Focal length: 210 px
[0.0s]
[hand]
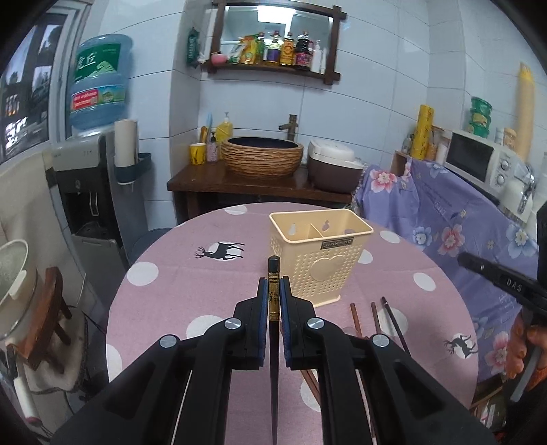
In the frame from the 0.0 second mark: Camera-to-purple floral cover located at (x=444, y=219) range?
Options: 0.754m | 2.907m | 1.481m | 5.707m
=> 0.754m
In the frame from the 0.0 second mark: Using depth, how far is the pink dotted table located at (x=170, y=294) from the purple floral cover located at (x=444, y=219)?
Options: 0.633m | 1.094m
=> 1.094m
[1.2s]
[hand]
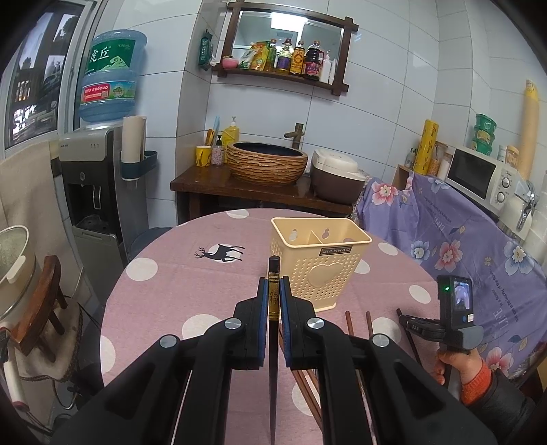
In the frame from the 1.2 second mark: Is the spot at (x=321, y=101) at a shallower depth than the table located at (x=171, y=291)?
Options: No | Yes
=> No
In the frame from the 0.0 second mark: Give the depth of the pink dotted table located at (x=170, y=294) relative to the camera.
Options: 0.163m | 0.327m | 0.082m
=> 0.327m
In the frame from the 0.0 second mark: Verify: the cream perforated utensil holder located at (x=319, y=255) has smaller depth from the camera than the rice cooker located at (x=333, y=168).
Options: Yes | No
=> Yes
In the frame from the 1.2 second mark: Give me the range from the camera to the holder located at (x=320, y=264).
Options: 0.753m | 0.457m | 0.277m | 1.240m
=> 0.277m
